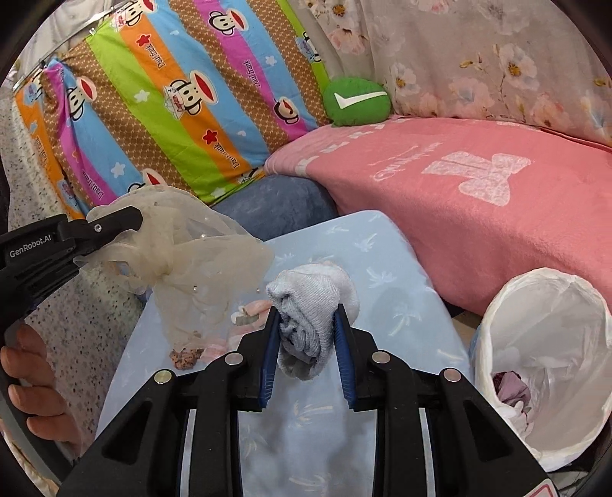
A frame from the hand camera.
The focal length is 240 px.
In this picture, how far from the camera is the point at <212, 142>, in mm? 859 mm
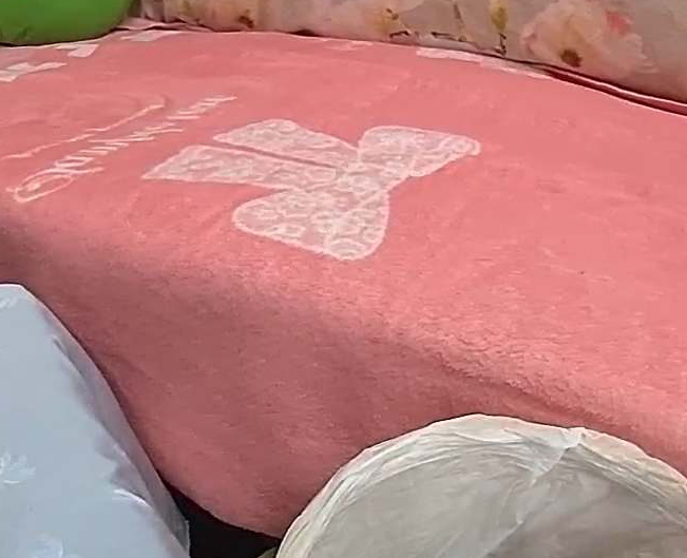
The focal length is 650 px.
In this picture, how far from the camera is the point at <142, 147>, in mm? 567 mm
